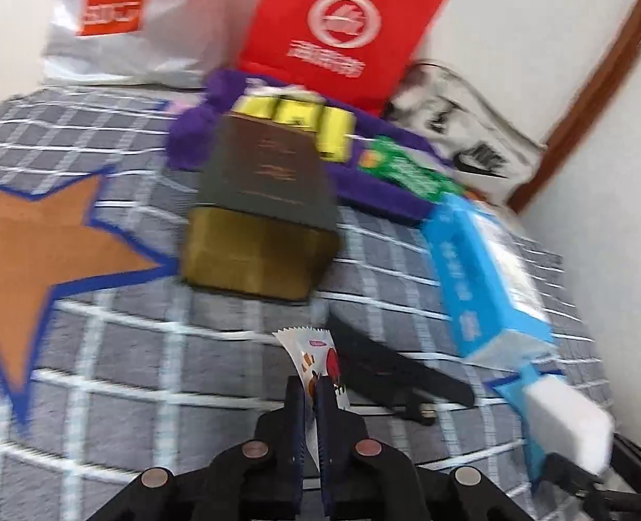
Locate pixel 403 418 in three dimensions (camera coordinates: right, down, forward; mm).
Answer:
(51, 93, 172)

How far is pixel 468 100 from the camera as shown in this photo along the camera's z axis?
45.0 centimetres

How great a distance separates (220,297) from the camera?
0.580 ft

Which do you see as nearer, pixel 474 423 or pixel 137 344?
pixel 137 344

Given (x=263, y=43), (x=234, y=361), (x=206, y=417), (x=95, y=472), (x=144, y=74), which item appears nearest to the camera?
(x=95, y=472)

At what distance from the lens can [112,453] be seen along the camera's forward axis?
0.315ft

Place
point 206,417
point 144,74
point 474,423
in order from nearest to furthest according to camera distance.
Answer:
point 206,417 → point 474,423 → point 144,74

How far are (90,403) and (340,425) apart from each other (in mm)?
112

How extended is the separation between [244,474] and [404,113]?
0.539 meters

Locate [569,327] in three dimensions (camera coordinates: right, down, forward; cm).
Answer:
(39.8, 8.9, 38.9)

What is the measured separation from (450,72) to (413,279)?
0.386m

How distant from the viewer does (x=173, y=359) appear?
0.139 m

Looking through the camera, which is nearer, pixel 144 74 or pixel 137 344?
pixel 137 344

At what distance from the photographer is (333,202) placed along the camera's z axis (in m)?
0.175

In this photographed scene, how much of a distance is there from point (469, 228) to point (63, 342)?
0.304m

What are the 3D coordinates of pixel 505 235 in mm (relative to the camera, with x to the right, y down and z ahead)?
(197, -32, 302)

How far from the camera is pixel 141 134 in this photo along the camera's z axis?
0.826 ft

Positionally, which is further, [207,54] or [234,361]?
[207,54]

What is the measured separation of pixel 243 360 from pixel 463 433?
6.11 inches

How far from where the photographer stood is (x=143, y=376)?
12.6 cm

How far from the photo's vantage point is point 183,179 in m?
0.229

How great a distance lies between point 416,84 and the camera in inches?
18.19

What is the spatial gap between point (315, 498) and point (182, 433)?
7.0cm
